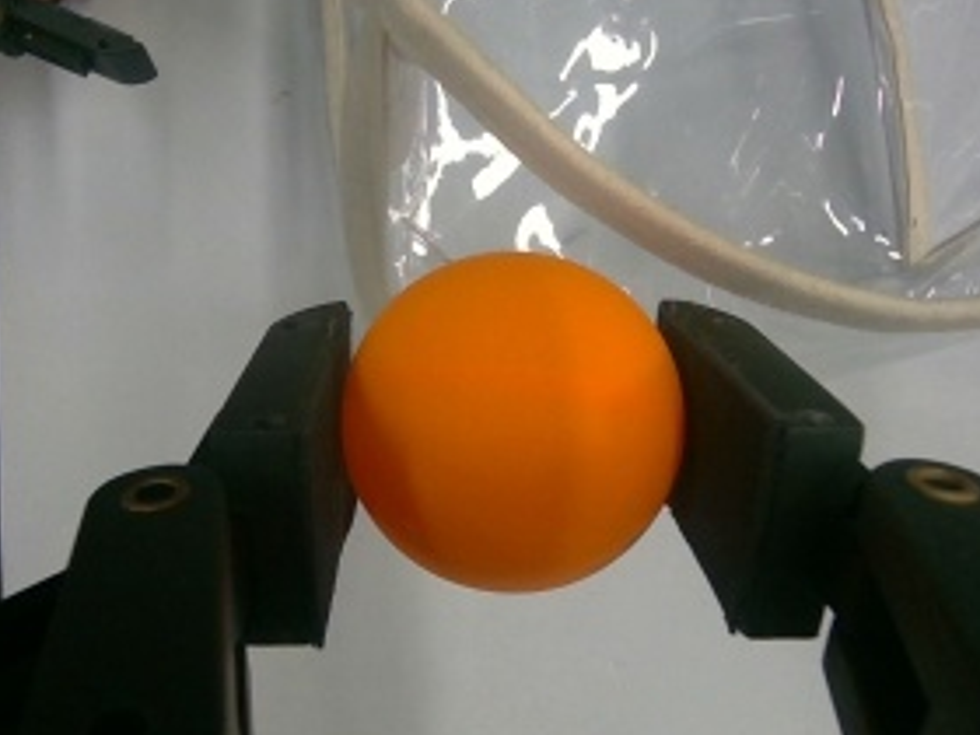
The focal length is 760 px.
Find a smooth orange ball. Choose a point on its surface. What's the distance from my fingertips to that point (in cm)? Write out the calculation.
Where the fingertips would meet: pixel (509, 439), depth: about 11.2 cm
Smooth orange ball: pixel (509, 393), depth: about 9.0 cm
Ahead = object depth - fingertip depth = 9.0 - 11.2 = -2.2 cm
Right of the fingertips: about -0.2 cm
Down from the fingertips: about -0.7 cm
Straight-line distance = sqrt(ahead^2 + right^2 + down^2) = sqrt((-2.2)^2 + (-0.2)^2 + (-0.7)^2) = 2.3 cm
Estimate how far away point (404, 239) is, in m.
0.324
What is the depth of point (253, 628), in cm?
8.4
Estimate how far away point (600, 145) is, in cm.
32.3
